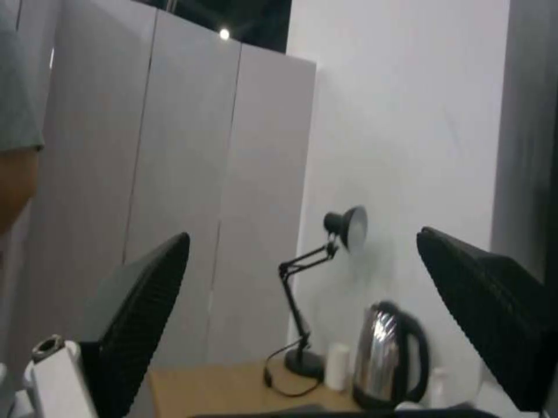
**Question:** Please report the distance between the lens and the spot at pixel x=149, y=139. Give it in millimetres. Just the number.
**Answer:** 1277

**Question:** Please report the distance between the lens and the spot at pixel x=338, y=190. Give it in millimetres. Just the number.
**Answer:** 1256

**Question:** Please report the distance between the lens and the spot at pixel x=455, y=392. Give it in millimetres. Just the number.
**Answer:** 769

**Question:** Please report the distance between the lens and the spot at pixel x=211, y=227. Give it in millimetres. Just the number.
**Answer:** 1357

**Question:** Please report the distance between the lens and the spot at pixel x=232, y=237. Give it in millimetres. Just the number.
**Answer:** 1385

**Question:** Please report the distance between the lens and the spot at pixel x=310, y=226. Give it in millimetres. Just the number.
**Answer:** 1402

